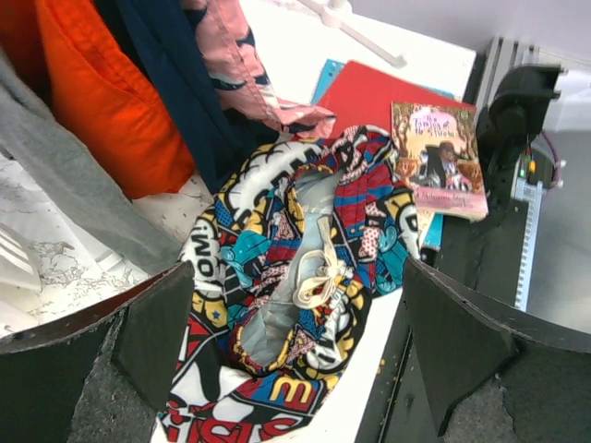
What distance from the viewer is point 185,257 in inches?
17.00

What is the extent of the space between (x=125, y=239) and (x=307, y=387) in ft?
0.846

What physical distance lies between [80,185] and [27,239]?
26.7 centimetres

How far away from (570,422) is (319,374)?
379mm

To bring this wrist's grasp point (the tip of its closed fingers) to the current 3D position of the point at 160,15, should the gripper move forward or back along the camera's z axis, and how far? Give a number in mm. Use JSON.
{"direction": "forward", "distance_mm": 116}

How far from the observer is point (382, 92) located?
1.983ft

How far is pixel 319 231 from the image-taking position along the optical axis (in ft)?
1.526

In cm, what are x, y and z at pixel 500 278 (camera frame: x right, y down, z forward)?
(26.9, 7.4, 48.3)

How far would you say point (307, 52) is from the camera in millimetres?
678

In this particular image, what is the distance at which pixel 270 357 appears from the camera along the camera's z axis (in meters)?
0.415

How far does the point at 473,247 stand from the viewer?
0.503m

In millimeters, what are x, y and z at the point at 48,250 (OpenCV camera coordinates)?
(-338, 37, 480)

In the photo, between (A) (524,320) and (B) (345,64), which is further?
(B) (345,64)

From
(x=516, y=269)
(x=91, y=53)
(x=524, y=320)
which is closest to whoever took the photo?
(x=524, y=320)

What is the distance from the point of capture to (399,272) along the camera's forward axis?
45.3 cm

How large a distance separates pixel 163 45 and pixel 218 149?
5.98 inches

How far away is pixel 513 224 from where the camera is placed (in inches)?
20.53

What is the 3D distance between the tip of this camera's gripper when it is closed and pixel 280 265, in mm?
270

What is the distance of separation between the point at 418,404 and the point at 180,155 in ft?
1.310

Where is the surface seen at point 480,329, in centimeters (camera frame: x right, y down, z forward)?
(4.2, 2.5, 8.3)

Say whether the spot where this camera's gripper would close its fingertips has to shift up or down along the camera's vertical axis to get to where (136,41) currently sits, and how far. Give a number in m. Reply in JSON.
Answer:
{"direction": "up", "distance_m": 0.154}

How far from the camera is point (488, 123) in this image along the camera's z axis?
570mm

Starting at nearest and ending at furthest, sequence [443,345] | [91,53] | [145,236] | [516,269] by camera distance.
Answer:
1. [443,345]
2. [91,53]
3. [145,236]
4. [516,269]

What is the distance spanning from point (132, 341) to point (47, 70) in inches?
11.54

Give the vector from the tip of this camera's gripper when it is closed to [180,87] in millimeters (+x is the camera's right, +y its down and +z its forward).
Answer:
(-104, -137, 166)

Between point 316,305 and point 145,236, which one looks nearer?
point 145,236

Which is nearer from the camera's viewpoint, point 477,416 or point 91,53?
point 477,416
